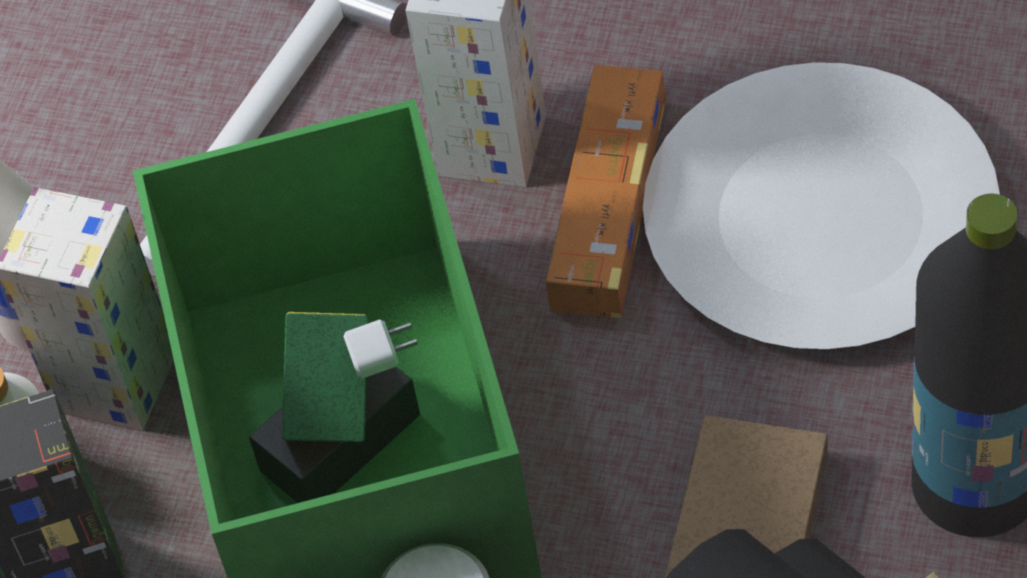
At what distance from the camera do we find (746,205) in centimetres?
217.3

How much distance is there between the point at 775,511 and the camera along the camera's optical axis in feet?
6.56

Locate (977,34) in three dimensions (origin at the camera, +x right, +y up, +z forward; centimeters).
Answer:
(35.2, 19.3, 224.8)

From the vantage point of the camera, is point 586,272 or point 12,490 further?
point 586,272

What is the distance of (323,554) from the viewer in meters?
1.92

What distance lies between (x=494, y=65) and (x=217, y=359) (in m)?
0.29

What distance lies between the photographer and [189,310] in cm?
216.8

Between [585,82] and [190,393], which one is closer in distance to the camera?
[190,393]

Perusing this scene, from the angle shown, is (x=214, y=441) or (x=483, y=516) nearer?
(x=483, y=516)

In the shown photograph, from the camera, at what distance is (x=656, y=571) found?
6.598ft

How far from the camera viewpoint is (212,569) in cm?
204.6

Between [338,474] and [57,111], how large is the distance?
1.392ft

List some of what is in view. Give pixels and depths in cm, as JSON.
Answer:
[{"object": "box", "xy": [479, 86], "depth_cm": 211.7}, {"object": "sponge", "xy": [322, 379], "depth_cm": 200.9}]

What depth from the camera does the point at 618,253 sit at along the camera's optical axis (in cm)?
211.8

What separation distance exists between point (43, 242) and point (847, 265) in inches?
22.59

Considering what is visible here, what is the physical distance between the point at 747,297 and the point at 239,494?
38.7 centimetres

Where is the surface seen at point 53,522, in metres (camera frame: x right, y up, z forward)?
(-0.300, -0.152, 1.933)

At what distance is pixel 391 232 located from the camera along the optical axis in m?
2.15
